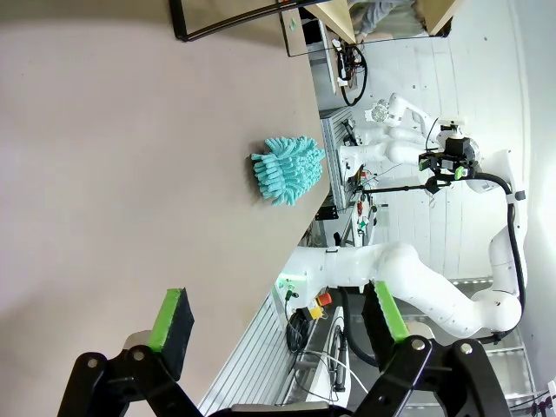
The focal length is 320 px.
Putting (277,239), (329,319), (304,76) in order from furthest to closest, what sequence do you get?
(329,319) > (304,76) > (277,239)

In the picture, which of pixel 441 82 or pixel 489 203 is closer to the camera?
pixel 441 82

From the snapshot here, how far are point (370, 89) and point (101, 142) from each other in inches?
132.10

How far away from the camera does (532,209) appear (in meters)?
2.70

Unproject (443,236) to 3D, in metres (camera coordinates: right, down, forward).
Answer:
(2.059, 0.294, 3.547)

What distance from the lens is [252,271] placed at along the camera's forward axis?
1.536 ft

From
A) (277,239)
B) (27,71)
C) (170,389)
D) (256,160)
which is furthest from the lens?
(277,239)

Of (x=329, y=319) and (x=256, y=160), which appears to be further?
(x=329, y=319)

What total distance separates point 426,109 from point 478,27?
43.94 inches

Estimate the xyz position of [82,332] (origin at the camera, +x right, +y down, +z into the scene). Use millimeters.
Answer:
(-152, 93, 201)

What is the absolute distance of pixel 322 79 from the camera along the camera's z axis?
9.797 feet

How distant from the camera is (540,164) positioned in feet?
7.97

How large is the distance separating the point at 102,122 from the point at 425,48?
11.086ft

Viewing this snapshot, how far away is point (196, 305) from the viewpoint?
1.116 feet

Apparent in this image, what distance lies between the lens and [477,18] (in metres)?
2.29

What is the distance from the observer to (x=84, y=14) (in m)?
0.20

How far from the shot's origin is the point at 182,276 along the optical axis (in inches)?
12.69

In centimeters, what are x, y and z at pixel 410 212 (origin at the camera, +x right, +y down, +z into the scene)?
(160.8, -0.8, 359.7)

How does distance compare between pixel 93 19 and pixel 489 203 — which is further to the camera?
pixel 489 203

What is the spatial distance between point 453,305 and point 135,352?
83.7cm

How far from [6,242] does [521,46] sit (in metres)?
3.78

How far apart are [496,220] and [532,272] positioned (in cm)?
79.6

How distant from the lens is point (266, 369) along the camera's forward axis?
79.3 cm
